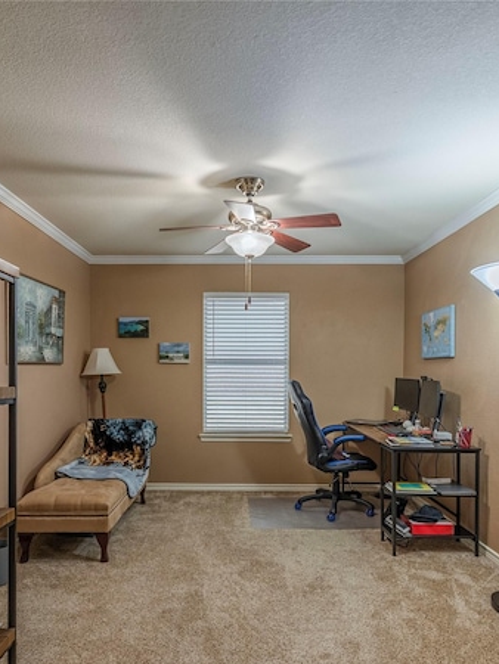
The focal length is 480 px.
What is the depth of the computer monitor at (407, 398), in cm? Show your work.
Edge pixels: (411, 378), (409, 419)
Real size ≈ 38.1 cm
Apparent size = √((411 − 409)² + (419 − 378)²) = 41 px
Depth = focal length × real size ÷ apparent size = 480 × 38.1 ÷ 41 = 446.0 cm
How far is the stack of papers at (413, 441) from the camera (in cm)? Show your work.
Edge pixels: (387, 440), (433, 441)
Real size ≈ 33.9 cm
Apparent size = √((433 − 387)² + (441 − 440)²) = 46 px
Depth = focal length × real size ÷ apparent size = 480 × 33.9 ÷ 46 = 353.7 cm
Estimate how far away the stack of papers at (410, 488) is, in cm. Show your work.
Edge pixels: (386, 487), (433, 488)
Real size ≈ 33.3 cm
Apparent size = √((433 − 386)² + (488 − 487)²) = 47 px
Depth = focal length × real size ÷ apparent size = 480 × 33.3 ÷ 47 = 340.1 cm
